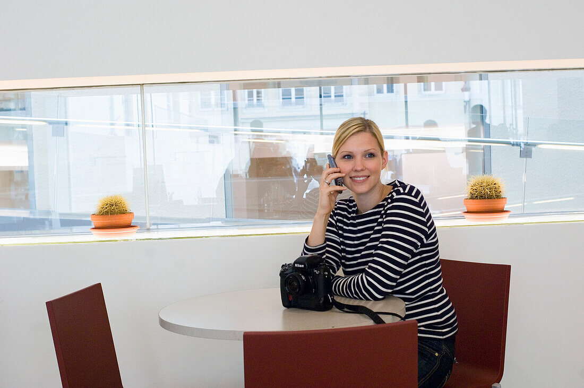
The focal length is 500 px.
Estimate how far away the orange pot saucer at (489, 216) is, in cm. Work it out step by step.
Edges: (463, 216), (509, 214)
Real size ≈ 28.4 cm
Size in the image = √((509 − 463)² + (216 − 214)²) = 46 px
Distance = focal length × real size ÷ size in the image = 500 × 28.4 ÷ 46 = 308.7 cm
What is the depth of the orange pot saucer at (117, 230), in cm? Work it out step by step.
Edges: (90, 231), (138, 228)
Real size ≈ 29.6 cm
Size in the image = √((138 − 90)² + (231 − 228)²) = 48 px
Distance = focal length × real size ÷ size in the image = 500 × 29.6 ÷ 48 = 308.3 cm
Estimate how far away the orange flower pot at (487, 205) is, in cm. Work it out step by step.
Edges: (464, 204), (506, 204)
Real size ≈ 25.8 cm
Size in the image = 506 − 464 = 42 px
Distance = focal length × real size ÷ size in the image = 500 × 25.8 ÷ 42 = 307.1 cm
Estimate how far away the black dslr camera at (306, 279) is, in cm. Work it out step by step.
Edges: (306, 255), (306, 310)
Real size ≈ 19.9 cm
Size in the image = 310 − 255 = 55 px
Distance = focal length × real size ÷ size in the image = 500 × 19.9 ÷ 55 = 180.9 cm
